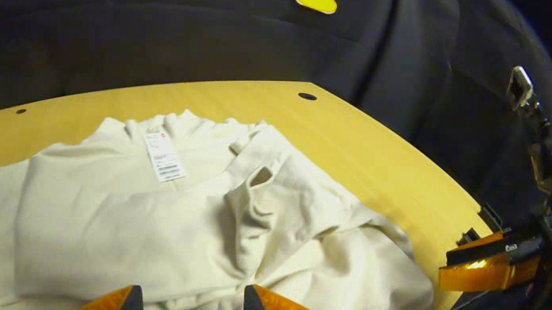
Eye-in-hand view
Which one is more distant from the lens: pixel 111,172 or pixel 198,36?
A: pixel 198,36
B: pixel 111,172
A
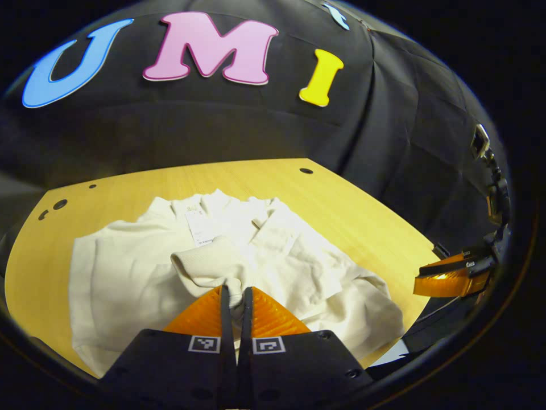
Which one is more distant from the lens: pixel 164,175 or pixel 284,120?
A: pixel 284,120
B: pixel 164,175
A
